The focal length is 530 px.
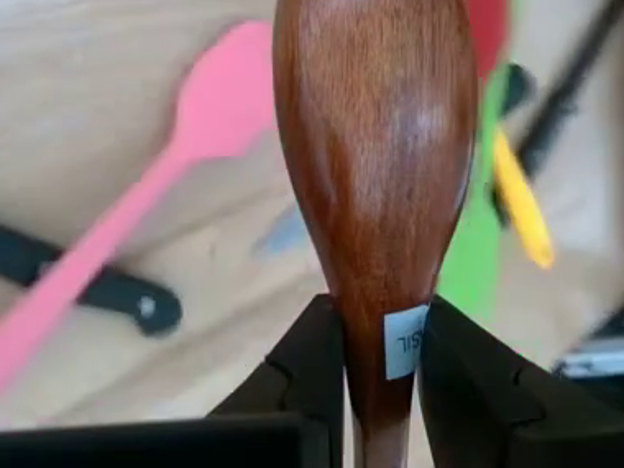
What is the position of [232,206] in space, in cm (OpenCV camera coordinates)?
(-3.5, -1.2, 23.7)

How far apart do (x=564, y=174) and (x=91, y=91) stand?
1.017ft

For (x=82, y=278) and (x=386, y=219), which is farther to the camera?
(x=82, y=278)

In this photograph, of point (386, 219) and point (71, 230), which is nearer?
point (386, 219)

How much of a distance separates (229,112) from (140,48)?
4.1cm

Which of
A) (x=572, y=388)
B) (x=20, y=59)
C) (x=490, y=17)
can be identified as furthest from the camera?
(x=490, y=17)

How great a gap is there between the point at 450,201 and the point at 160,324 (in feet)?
0.51

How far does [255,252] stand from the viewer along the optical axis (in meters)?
0.25

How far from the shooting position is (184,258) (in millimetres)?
230

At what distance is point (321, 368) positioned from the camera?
0.07 meters

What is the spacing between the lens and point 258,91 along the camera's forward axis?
8.94 inches

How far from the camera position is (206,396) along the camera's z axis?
25.1cm

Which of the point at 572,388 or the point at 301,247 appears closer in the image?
the point at 572,388

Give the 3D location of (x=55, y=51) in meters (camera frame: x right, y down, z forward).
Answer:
(-0.090, -0.064, 0.187)

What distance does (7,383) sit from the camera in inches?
7.98

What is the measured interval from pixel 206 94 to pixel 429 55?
0.14 m

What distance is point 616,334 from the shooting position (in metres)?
0.45

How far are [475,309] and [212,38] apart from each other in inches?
7.91

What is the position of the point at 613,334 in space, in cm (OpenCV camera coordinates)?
(25.8, 8.6, 44.6)

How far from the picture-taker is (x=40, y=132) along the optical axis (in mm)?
190

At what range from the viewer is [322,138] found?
0.288ft

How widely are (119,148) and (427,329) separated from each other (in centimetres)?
15.8

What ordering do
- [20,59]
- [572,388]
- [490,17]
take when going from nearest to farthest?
[572,388]
[20,59]
[490,17]
